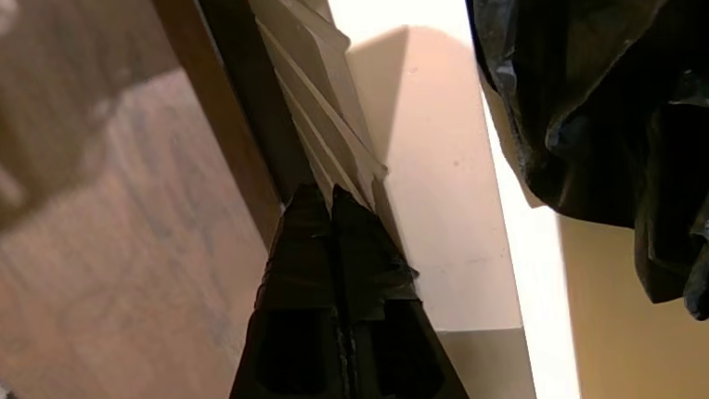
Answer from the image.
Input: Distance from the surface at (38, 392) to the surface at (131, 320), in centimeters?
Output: 13
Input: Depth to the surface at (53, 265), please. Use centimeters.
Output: 54
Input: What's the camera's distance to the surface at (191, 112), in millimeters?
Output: 516
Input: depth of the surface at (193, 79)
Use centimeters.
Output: 50
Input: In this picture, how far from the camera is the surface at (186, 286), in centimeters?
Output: 59
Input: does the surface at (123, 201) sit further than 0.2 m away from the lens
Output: yes
